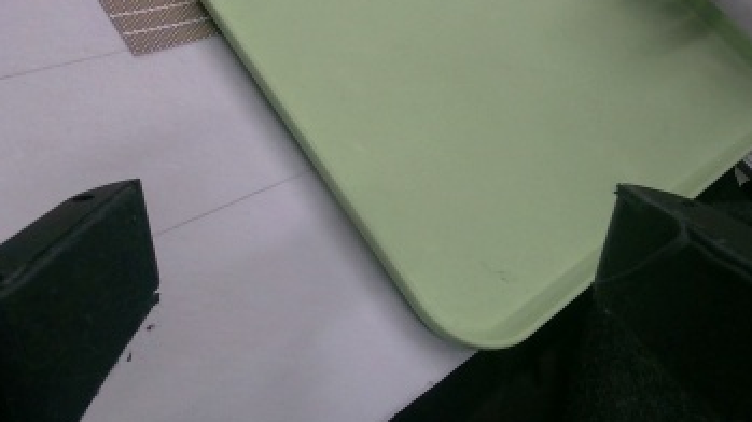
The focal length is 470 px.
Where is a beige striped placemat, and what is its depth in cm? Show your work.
Location: (158, 16)
Endpoints: (113, 20), (212, 20)
Size in pixels = 212 - 113 = 99 px
True size ≈ 4.6 cm
Distance = focal length · true size / size in pixels = 470 · 4.6 / 99 = 21.8 cm
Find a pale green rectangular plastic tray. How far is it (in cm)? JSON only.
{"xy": [479, 100], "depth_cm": 26.3}
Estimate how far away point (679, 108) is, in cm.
31.3
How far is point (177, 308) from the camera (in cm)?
17.3
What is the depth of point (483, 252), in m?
0.22
